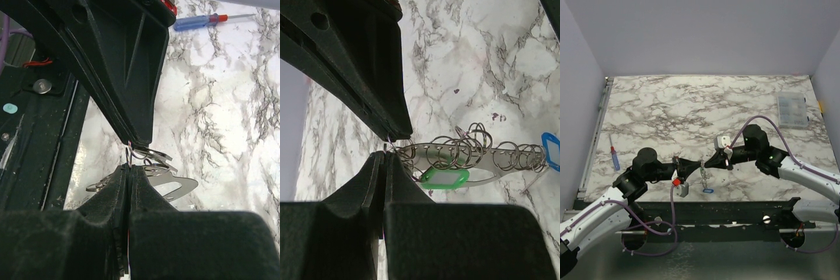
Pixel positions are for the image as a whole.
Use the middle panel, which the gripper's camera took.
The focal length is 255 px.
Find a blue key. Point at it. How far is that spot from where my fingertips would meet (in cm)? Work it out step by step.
Where the fingertips would meet: at (386, 159), depth ≈ 14.9 cm
Blue key: at (553, 152), depth ≈ 25.0 cm
Forward = object depth − fingertip depth = 25.0 − 14.9 = 10.1 cm
Right of the fingertips ≈ 16.2 cm
Down from the fingertips ≈ 0.5 cm
Straight-line distance = √(forward² + right² + down²) = √(10.1² + 16.2² + 0.5²) = 19.1 cm
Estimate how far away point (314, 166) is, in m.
0.667
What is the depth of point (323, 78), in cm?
14.7
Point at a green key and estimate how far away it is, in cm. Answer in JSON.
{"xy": [445, 177], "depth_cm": 19.1}
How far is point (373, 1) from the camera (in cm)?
15.8
